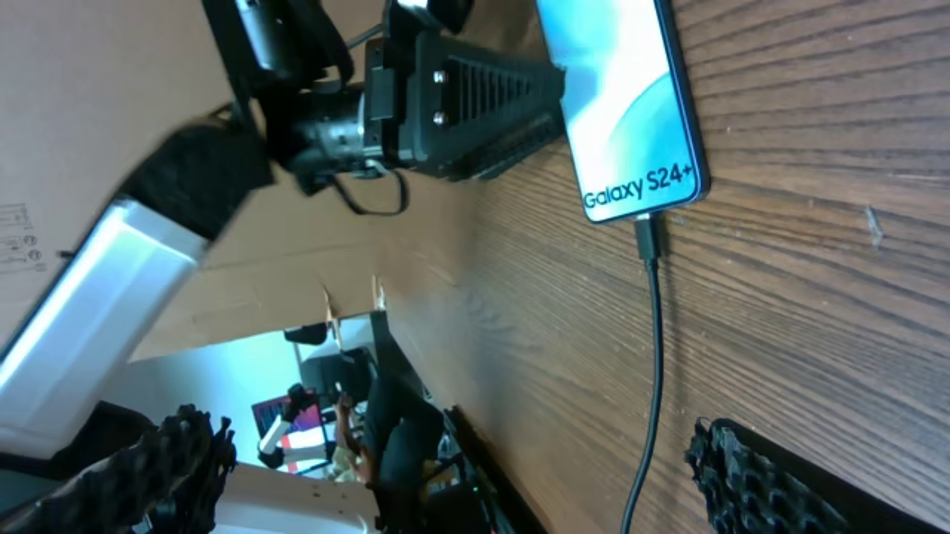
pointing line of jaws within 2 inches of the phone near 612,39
No.

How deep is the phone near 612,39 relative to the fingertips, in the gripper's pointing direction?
Roughly 18.9 centimeters.

